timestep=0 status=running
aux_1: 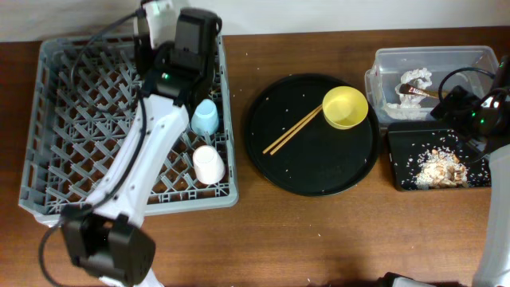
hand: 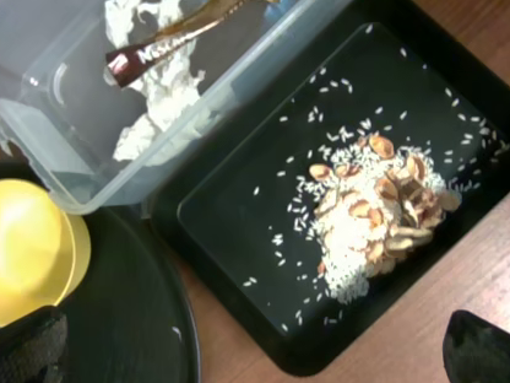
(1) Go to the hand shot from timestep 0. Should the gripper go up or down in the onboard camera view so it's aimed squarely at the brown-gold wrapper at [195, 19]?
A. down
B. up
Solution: B. up
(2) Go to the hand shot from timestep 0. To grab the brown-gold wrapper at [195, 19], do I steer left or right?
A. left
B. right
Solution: A. left
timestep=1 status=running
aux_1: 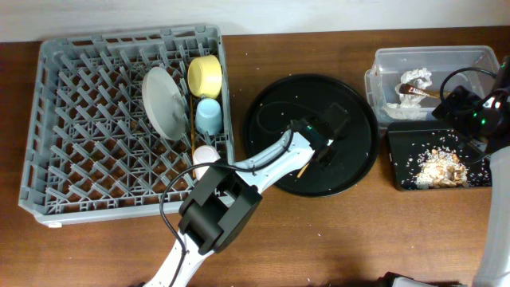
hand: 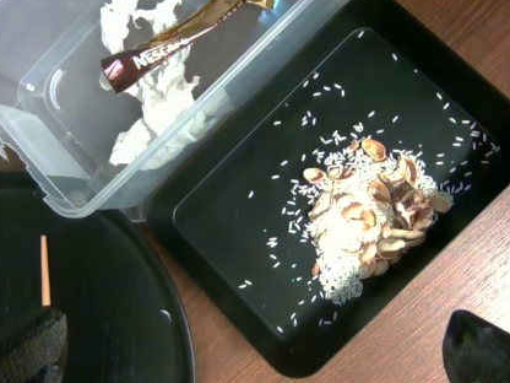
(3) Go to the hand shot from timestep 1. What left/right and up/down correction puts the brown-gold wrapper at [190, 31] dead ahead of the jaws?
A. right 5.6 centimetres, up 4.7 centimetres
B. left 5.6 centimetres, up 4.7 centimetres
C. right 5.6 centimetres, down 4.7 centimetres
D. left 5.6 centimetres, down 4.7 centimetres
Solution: B. left 5.6 centimetres, up 4.7 centimetres
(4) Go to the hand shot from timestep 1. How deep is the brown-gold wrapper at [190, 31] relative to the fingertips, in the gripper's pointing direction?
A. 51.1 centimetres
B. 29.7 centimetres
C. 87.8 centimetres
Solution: B. 29.7 centimetres
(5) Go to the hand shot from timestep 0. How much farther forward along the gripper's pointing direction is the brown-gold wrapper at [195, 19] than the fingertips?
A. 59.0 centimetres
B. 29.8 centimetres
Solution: B. 29.8 centimetres
